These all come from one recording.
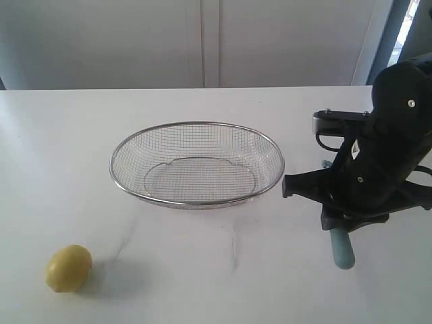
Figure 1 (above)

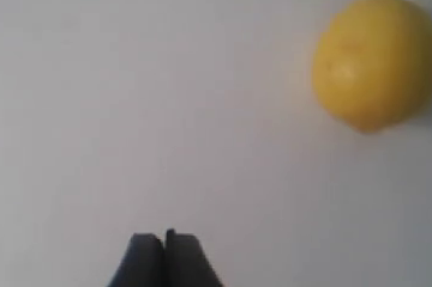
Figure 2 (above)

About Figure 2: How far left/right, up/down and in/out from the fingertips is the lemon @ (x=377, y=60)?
right by 89 millimeters / up by 10 millimeters / forward by 135 millimeters

